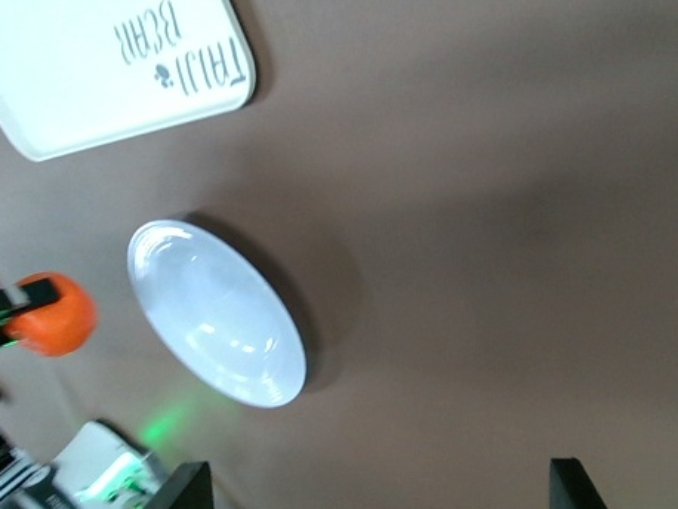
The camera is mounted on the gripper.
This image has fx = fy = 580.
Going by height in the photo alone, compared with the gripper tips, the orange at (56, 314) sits higher.
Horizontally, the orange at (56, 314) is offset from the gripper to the left.
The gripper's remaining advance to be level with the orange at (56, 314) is 279 mm.
